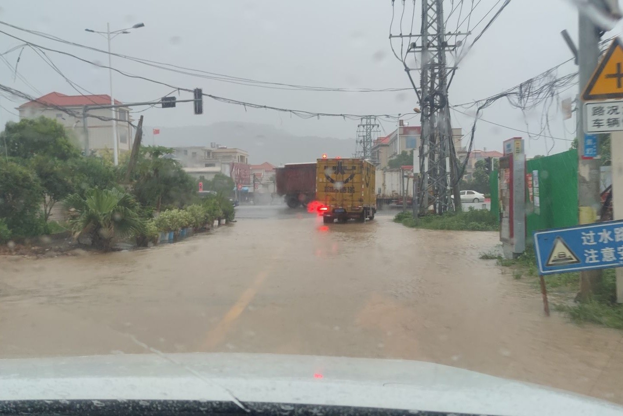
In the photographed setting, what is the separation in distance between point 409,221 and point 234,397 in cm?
2222

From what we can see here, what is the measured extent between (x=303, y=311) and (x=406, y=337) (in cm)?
176

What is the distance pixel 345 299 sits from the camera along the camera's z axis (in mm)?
8375

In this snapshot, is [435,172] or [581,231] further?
[435,172]

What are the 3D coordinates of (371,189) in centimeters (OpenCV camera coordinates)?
(306, -97, 2806)

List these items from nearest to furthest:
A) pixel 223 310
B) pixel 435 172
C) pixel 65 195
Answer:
pixel 223 310, pixel 65 195, pixel 435 172

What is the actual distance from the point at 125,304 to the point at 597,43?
7467 mm

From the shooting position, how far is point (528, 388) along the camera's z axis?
2717 millimetres

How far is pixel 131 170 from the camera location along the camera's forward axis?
19859 millimetres

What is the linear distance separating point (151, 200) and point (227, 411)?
19690 mm

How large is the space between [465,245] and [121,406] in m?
14.0

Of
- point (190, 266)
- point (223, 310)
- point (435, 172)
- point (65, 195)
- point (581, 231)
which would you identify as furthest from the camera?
point (435, 172)

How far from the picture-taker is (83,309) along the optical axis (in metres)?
7.74

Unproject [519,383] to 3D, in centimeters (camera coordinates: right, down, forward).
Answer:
(112, 94, 296)

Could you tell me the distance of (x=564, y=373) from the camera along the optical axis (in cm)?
509

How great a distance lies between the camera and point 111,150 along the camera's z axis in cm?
4588

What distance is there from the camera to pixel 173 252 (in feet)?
46.3

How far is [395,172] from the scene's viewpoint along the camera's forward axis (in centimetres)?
4412

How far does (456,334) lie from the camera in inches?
253

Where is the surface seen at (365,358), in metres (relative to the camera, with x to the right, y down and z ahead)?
(0.38, 1.07, 3.90)

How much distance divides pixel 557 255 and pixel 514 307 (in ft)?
4.40

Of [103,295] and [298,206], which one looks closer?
[103,295]

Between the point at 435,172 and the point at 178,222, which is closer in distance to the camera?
the point at 178,222
